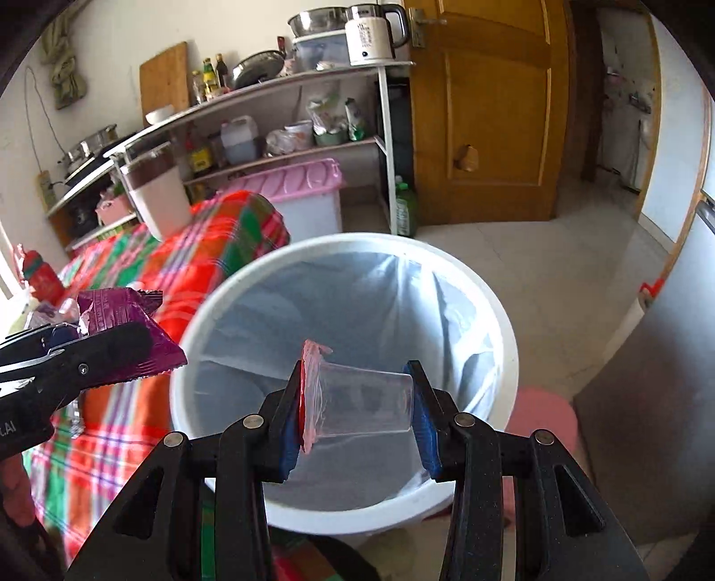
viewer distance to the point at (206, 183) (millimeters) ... 1142
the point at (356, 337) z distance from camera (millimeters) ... 291
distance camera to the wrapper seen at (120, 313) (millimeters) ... 93
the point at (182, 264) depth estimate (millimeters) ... 273
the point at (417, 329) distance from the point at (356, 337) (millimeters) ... 68
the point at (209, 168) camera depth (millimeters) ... 1059
